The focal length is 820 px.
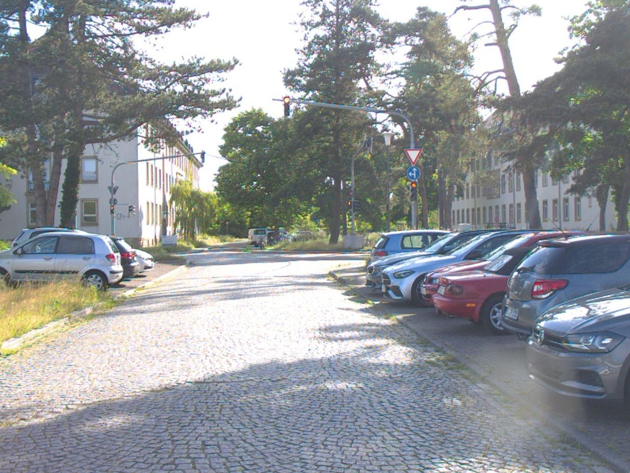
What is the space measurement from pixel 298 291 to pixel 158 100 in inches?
750

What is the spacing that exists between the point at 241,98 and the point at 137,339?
29816 mm

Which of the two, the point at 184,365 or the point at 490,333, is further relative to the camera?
the point at 490,333

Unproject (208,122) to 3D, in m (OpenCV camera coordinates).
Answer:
(-5.62, -5.72, 42.84)

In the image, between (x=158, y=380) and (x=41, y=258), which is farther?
(x=41, y=258)

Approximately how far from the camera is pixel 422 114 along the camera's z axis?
58.6m

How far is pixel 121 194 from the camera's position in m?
69.3

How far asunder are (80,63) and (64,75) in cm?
95

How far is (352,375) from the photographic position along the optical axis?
350 inches

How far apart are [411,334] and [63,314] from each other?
6531 mm

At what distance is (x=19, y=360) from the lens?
34.5 feet

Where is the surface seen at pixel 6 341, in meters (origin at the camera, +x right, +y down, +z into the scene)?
(-4.40, 1.43, 11.58)

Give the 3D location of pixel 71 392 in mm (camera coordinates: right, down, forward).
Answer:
(-2404, 1462, 8034)

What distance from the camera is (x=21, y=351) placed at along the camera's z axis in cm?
1121

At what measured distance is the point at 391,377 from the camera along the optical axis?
8735mm

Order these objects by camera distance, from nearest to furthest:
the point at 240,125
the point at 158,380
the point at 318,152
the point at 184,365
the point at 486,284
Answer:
the point at 158,380 < the point at 184,365 < the point at 486,284 < the point at 318,152 < the point at 240,125

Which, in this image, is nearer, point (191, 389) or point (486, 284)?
point (191, 389)

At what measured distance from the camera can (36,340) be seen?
12.5 m

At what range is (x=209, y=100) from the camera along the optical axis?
39693 mm

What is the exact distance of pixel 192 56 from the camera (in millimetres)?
43198

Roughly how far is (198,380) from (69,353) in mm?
3163

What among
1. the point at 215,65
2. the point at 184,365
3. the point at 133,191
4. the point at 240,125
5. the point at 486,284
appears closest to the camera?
the point at 184,365

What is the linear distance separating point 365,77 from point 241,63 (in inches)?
760
